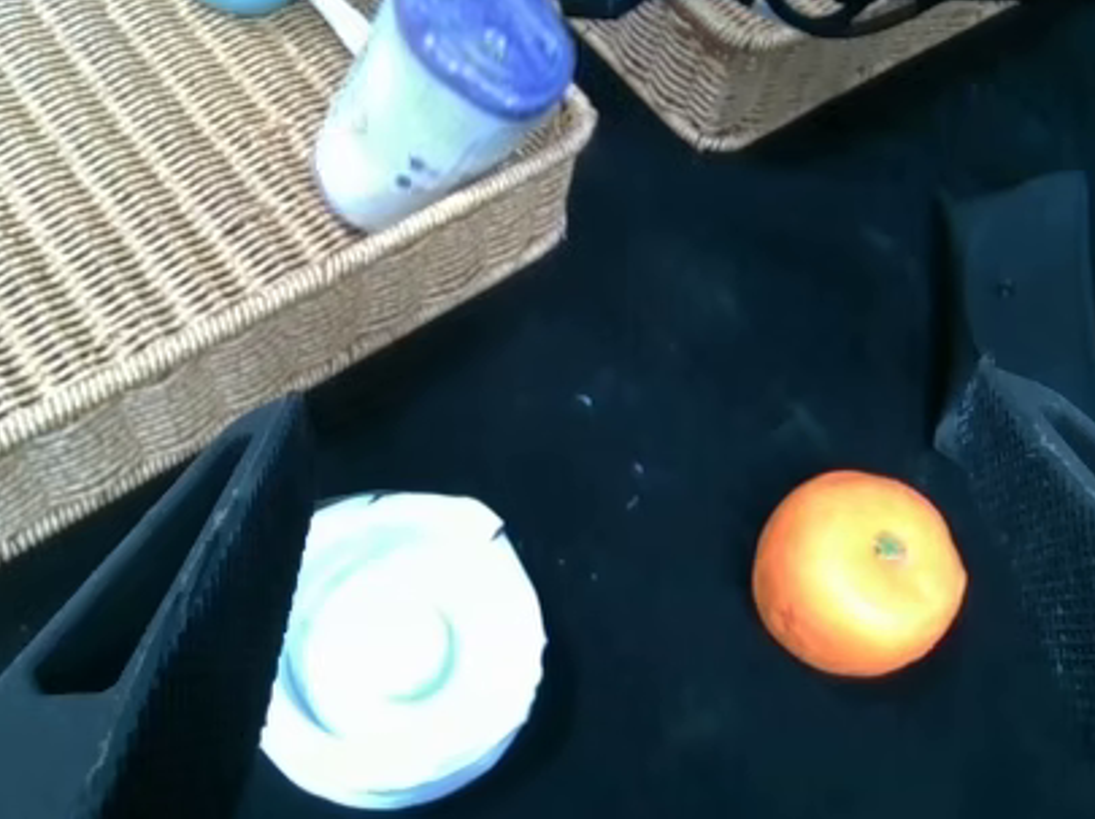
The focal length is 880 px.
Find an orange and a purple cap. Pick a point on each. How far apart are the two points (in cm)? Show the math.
Orange: at (858, 571), depth ≈ 30.3 cm
Purple cap: at (479, 20), depth ≈ 29.2 cm
Offset across the image ≈ 22.8 cm
Depth offset = 30.3 − 29.2 = 1.1 cm
Straight-line distance = √(offset across the image² + depth offset²) = √(22.8² + 1.1²) = 22.8 cm
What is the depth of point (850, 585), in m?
0.303
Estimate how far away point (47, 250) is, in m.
0.354
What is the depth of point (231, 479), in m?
0.101
